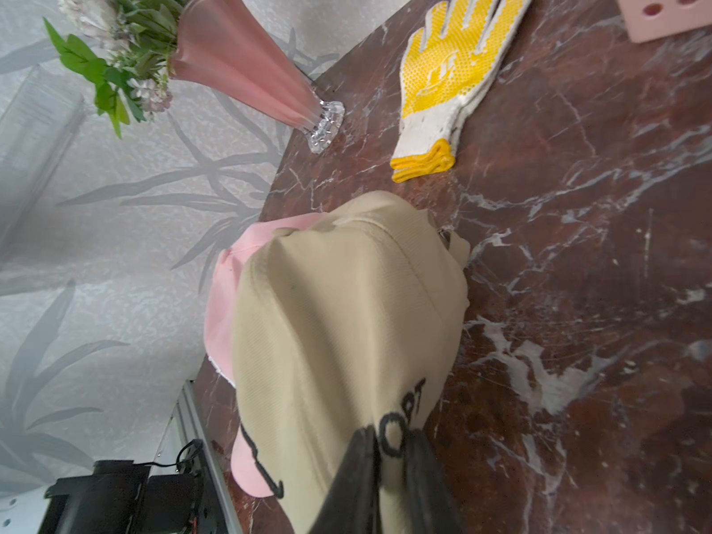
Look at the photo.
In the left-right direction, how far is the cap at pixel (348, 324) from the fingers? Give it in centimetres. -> left by 1.4cm
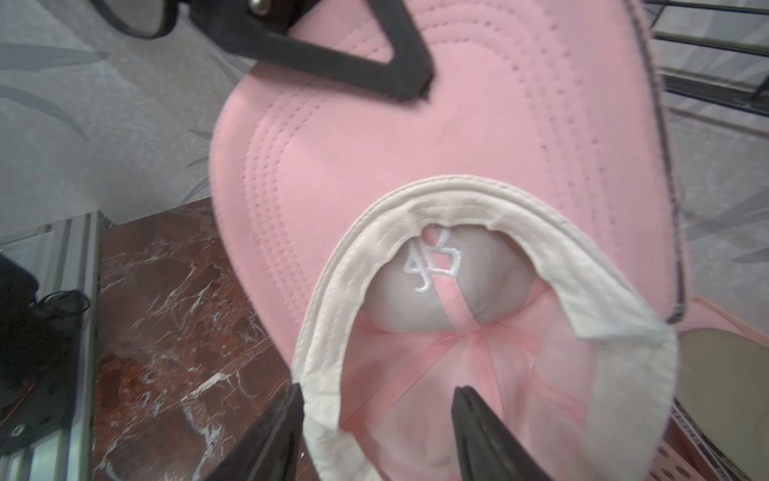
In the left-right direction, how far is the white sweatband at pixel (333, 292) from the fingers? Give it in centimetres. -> left by 2.0cm
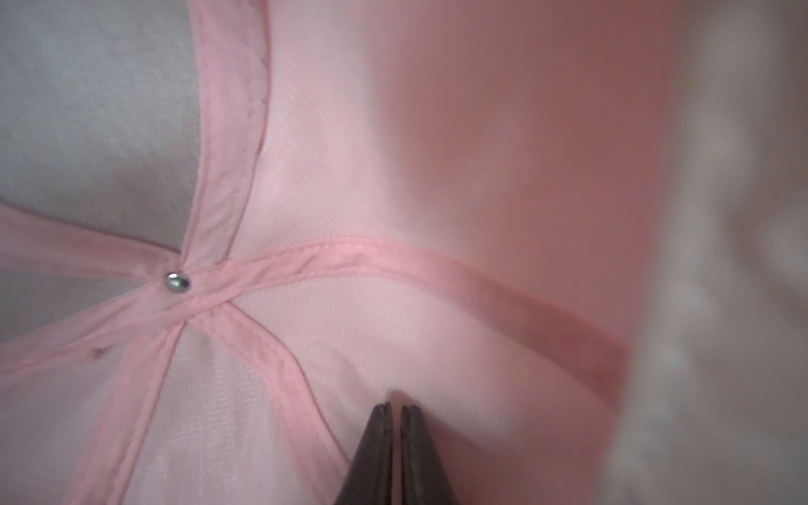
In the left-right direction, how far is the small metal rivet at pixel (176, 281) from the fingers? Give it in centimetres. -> left by 7.8cm
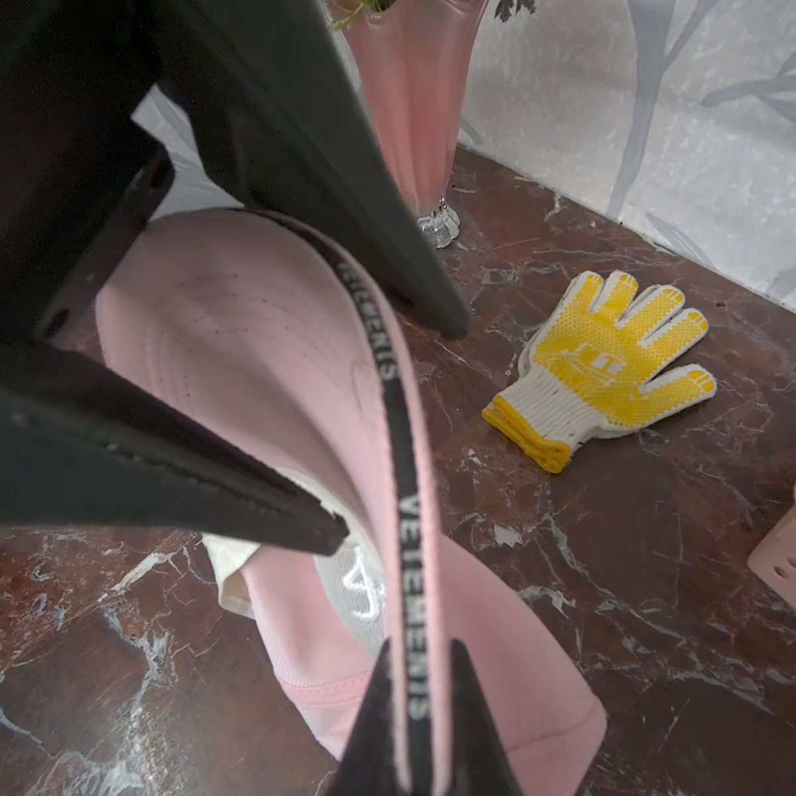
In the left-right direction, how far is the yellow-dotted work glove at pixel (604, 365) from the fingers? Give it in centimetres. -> right by 16.0cm
